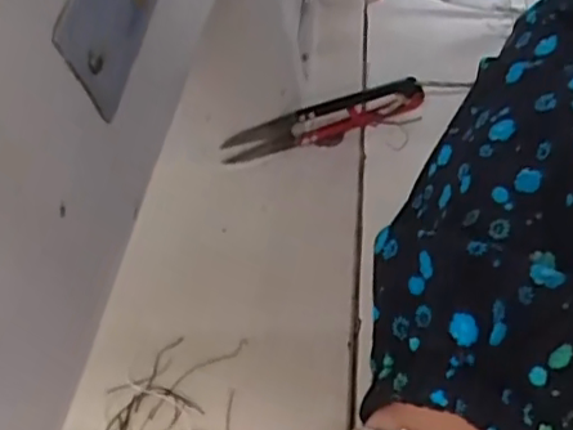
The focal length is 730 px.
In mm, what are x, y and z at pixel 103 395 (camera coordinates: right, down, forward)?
(-77, 76, 306)

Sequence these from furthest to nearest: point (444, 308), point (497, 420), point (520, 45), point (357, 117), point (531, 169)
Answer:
1. point (357, 117)
2. point (520, 45)
3. point (531, 169)
4. point (444, 308)
5. point (497, 420)

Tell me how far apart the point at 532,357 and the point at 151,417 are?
15.7 centimetres

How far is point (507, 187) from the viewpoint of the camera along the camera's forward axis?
262mm

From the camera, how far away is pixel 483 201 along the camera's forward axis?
0.262m

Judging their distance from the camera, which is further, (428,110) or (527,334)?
(428,110)

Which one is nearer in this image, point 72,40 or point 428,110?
point 72,40

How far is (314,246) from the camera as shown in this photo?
348 millimetres

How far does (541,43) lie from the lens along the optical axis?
0.295 metres

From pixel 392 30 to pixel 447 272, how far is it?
222mm

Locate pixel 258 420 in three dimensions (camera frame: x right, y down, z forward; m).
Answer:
(-0.012, 0.084, 0.295)

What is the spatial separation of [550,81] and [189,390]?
191 mm

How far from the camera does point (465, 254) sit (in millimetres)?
234

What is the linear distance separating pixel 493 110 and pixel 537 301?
3.77 inches

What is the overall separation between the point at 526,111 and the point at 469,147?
0.026m

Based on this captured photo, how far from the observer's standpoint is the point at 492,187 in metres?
0.263

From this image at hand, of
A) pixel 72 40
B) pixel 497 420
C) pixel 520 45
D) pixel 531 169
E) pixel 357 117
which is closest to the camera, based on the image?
pixel 72 40

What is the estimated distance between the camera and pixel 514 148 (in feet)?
0.896

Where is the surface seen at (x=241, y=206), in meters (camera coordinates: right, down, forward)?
(-0.022, -0.004, 0.358)

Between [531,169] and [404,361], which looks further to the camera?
[531,169]

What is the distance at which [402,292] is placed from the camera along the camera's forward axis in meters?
0.249

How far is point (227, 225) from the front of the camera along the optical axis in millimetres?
354

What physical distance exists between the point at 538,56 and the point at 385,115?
0.322 ft
